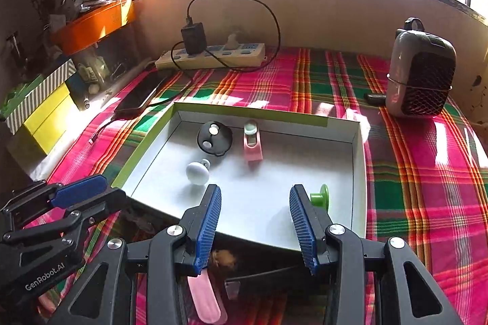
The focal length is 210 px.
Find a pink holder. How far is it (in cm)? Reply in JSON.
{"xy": [251, 136], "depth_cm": 23.3}
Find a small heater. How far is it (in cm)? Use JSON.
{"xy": [422, 64], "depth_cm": 18.9}
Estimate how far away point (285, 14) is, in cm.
42.0
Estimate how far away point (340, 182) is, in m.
0.199
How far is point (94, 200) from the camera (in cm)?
11.1
